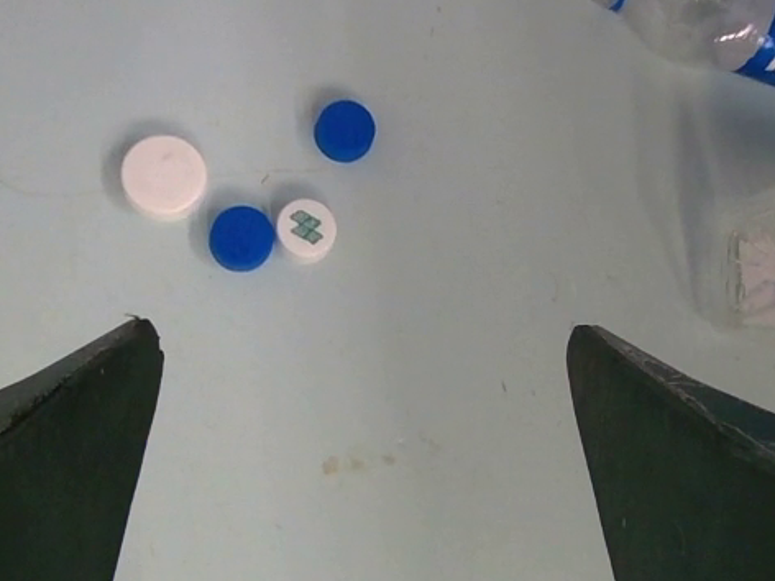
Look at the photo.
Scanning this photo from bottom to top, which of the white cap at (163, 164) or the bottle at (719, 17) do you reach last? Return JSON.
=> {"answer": "the bottle"}
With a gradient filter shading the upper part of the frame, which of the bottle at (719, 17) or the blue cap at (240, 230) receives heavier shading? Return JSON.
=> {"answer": "the bottle"}
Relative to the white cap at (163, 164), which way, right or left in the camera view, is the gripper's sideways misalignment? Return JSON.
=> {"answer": "right"}
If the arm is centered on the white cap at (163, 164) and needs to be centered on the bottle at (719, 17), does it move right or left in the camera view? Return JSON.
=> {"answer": "right"}
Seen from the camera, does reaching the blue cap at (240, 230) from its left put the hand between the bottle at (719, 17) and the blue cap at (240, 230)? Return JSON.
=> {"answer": "no"}
